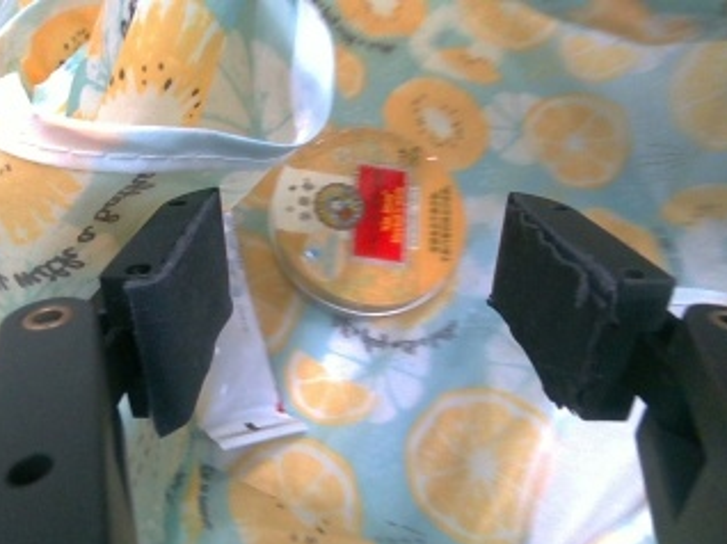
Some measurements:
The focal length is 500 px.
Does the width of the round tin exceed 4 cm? Yes.
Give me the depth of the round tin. Approximately 17.3 cm.
